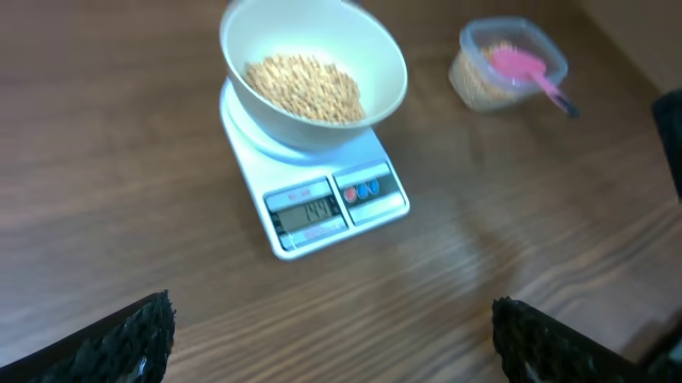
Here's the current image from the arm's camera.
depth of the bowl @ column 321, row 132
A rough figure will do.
~27 centimetres
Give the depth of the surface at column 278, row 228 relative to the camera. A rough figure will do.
~31 centimetres
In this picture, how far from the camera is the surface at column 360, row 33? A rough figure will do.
~36 centimetres
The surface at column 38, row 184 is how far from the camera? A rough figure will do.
~28 centimetres
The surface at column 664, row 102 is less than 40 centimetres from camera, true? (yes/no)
yes
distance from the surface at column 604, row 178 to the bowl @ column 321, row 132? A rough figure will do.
~47 centimetres
